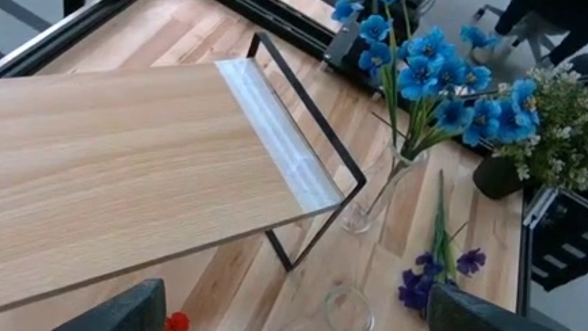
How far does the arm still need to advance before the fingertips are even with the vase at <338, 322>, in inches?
9.0 inches

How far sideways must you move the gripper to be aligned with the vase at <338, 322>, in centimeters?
right: 5.2 centimeters

